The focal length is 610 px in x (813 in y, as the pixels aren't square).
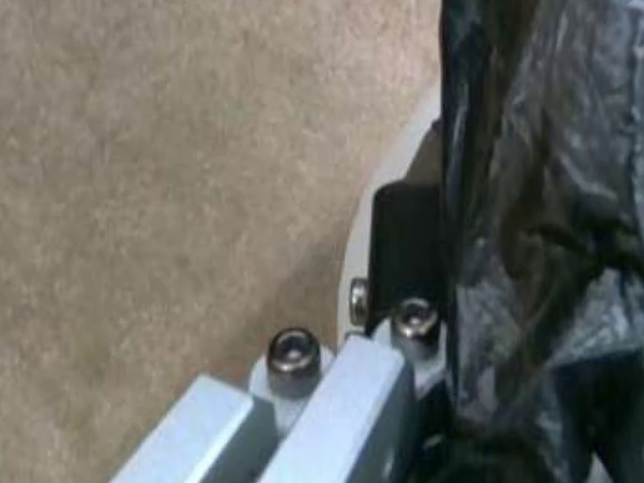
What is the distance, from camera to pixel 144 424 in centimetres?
38.0

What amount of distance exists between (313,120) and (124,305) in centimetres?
15.6

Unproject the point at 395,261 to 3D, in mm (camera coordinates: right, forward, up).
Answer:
(14, 113, -3)

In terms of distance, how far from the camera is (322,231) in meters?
0.43

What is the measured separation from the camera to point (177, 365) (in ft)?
1.28

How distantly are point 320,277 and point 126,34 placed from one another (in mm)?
180

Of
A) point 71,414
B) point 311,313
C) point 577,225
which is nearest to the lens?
point 577,225

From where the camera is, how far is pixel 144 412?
0.38 metres

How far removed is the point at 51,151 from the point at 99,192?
3.4 centimetres

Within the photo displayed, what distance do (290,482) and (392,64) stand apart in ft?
1.38

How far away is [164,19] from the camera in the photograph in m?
0.43

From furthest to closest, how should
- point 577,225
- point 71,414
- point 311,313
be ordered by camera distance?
1. point 311,313
2. point 71,414
3. point 577,225

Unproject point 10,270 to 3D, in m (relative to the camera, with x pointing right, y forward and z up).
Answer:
(-0.178, 0.382, -0.011)

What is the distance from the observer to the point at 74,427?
1.223 feet

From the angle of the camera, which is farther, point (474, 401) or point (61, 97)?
point (61, 97)

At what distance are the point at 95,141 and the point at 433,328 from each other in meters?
0.35

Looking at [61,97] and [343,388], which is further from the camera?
[61,97]

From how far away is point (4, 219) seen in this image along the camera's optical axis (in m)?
0.39

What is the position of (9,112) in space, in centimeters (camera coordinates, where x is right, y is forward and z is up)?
(-19.0, 39.9, 6.0)

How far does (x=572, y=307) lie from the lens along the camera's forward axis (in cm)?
7.8

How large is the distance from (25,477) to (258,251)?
0.518 ft

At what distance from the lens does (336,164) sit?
44.1cm

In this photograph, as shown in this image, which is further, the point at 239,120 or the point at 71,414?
the point at 239,120
